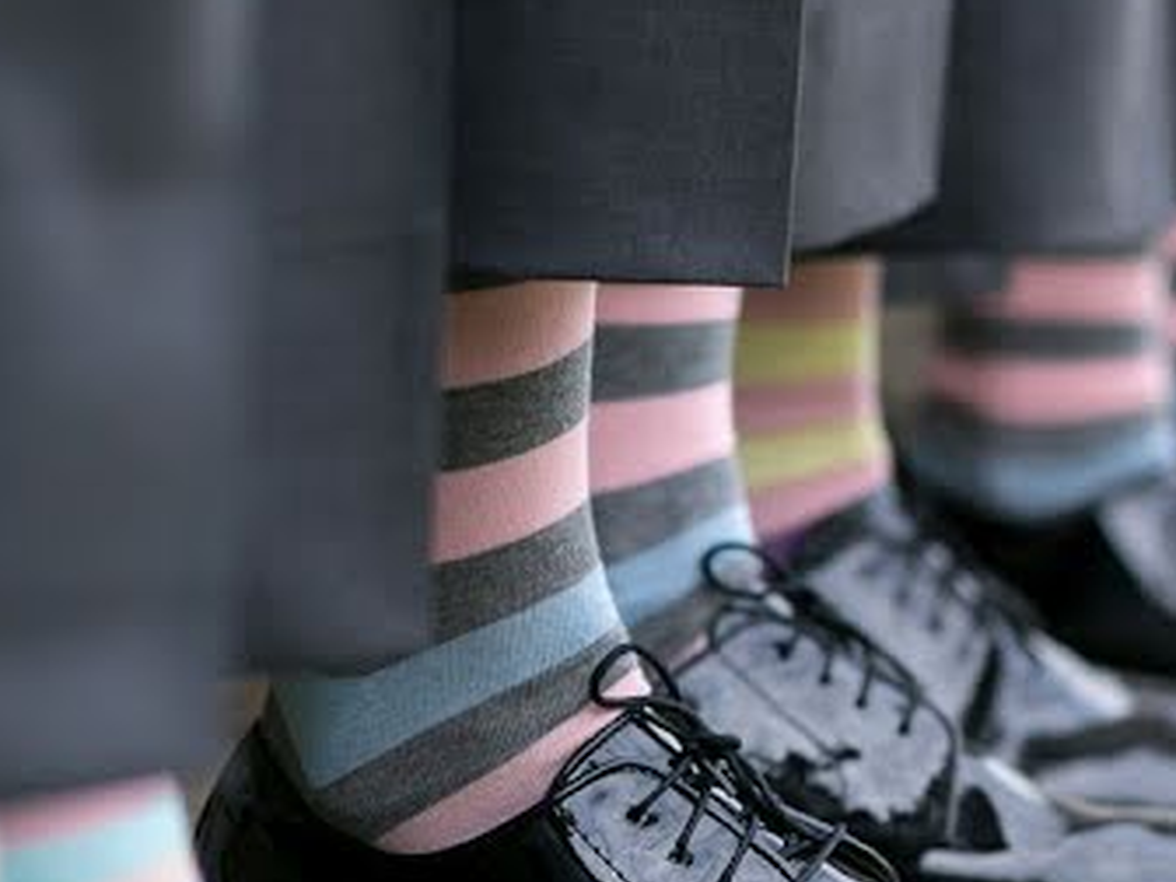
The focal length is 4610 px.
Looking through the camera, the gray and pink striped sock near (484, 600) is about 1.128 m away.
